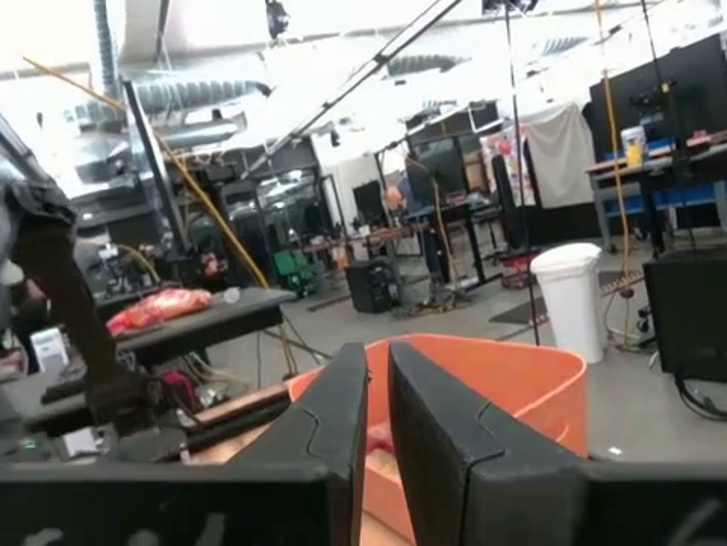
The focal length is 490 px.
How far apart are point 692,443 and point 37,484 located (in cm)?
212.7

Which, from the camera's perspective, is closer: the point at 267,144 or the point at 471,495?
the point at 471,495

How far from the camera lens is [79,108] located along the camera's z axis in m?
4.360

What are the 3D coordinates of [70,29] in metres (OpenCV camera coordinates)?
(-2.292, -1.903, 3.688)

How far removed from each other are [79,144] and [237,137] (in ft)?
5.147

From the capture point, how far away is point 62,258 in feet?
1.833

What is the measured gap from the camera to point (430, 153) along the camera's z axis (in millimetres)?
4474

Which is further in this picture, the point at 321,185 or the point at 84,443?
the point at 321,185

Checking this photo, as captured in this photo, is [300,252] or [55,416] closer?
[55,416]

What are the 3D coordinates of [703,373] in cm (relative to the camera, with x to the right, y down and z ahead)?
(137.7, 40.9, 205.9)

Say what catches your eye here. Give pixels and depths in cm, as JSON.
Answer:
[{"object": "basket", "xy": [508, 372], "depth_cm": 47.9}]

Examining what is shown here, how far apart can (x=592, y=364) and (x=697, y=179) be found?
39.20 inches

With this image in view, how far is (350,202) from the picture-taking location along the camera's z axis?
541.0cm

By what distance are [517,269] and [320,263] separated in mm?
2146

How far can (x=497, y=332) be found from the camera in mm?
3317

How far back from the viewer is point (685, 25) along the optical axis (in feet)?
12.409

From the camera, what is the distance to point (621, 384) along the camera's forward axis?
2304 mm

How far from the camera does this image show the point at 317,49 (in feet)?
15.725
